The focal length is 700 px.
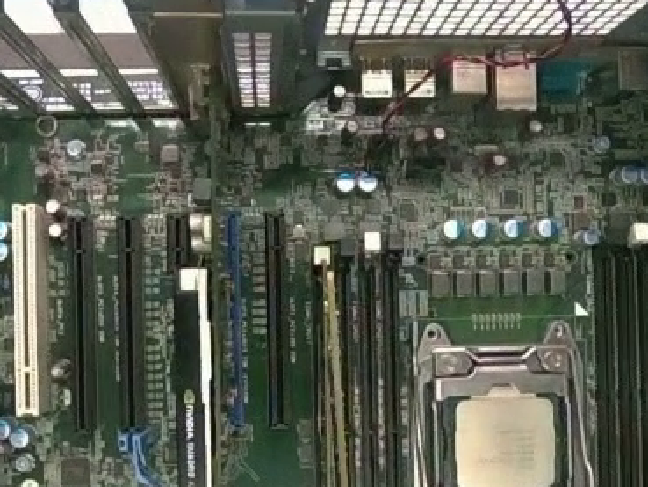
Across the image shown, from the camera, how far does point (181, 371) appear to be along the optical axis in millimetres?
226

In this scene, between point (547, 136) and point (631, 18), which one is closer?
point (631, 18)

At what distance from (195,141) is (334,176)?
6.2 cm

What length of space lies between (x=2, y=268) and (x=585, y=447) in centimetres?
26.3

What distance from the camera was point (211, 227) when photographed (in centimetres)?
22.9

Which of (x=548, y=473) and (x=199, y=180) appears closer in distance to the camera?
(x=199, y=180)

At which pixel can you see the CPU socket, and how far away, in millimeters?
(506, 443), 294 millimeters

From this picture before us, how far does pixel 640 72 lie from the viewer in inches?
11.52

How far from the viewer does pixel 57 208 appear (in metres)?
0.283

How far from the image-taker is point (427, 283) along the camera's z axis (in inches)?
11.95

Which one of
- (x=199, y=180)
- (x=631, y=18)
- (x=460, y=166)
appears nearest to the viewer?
(x=199, y=180)

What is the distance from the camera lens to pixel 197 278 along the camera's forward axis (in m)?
0.230

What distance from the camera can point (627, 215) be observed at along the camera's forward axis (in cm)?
31.2

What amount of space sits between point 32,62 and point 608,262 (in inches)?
9.62

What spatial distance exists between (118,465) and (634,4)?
0.267m

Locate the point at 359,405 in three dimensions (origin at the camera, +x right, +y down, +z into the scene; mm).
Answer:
(15, 70, 296)

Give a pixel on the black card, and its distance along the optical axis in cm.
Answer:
(195, 417), 22.4 cm

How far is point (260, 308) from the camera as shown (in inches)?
11.68

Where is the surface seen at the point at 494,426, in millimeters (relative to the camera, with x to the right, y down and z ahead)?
(73, 78, 294)
